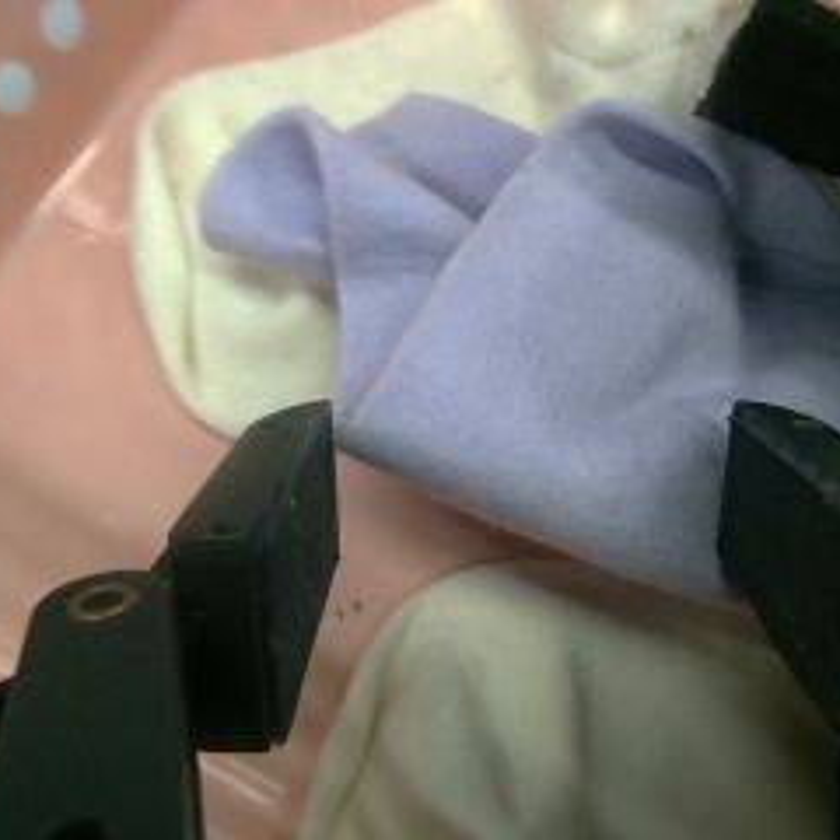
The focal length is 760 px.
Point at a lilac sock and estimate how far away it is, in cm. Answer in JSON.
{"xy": [656, 288], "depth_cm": 10.3}
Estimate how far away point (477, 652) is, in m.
0.128
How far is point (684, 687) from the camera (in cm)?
11.7
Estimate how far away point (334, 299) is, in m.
0.137
